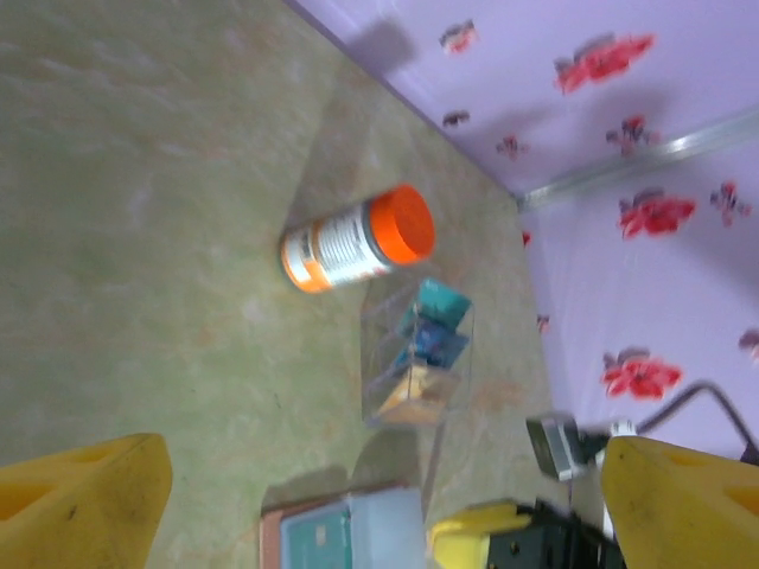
Query: How far are the gripper fingertips from the teal credit card at (317, 534)?
Result: 25.5 centimetres
